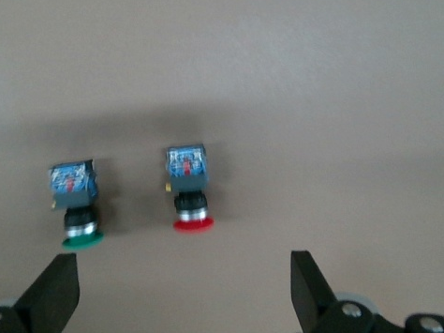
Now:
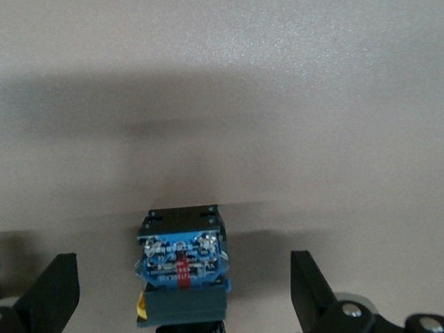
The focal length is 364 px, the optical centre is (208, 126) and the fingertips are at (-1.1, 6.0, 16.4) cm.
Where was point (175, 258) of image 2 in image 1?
[183, 161]
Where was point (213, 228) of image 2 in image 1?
[199, 148]
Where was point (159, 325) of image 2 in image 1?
[176, 192]
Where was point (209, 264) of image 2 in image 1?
[198, 164]
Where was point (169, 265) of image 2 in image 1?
[180, 164]
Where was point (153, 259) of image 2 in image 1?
[173, 162]
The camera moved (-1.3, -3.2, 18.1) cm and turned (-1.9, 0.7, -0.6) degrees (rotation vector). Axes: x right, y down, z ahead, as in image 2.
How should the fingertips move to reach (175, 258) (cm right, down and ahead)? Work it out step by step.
Same point in image 1: (183, 161)
Lens distortion: small
Without the rotation = (183, 161) rotated by (1.9, -0.7, 0.6) degrees = (178, 149)
Shift in y = 149 - 258 = -109 px
Pixels from centre = 149 - 126 = 23 px
Depth = (focal length * move down - pixels from centre * move ahead) / shift = (364 * (-3.2) - 23 * 18.1) / (-109) = (-1164.8 - 416.3) / (-109) = -1581.1 / (-109) = 14.5 cm
Right of the camera = (x - centre x) * depth / focal length = (175 - 208) * 14.5 / 364 = -1.3 cm
Down from the camera = (y - centre y) * depth / focal length = (258 - 126) * 14.5 / 364 = 5.3 cm
Offset = (right, down, depth) - fingertips = (-1.3, 5.3, 14.5) - (-1.1, 6.0, 16.4) = (-0.2, -0.7, -1.9) cm
Between the fingers? yes
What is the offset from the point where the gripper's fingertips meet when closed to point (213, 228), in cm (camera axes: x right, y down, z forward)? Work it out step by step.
Same point in image 1: (199, 148)
Lens distortion: small
Without the rotation = (199, 148) rotated by (1.9, -0.7, 0.6) degrees = (194, 136)
Shift in y = 136 - 228 = -92 px
Pixels from centre = 136 - 126 = 10 px
Depth = (focal length * move down - pixels from centre * move ahead) / shift = (364 * (-3.2) - 10 * 18.1) / (-92) = (-1164.8 - 181) / (-92) = -1345.8 / (-92) = 14.6 cm
Right of the camera = (x - centre x) * depth / focal length = (213 - 208) * 14.6 / 364 = 0.2 cm
Down from the camera = (y - centre y) * depth / focal length = (228 - 126) * 14.6 / 364 = 4.1 cm
Offset = (right, down, depth) - fingertips = (0.2, 4.1, 14.6) - (-1.1, 6.0, 16.4) = (1.3, -1.9, -1.8) cm
Between the fingers? no
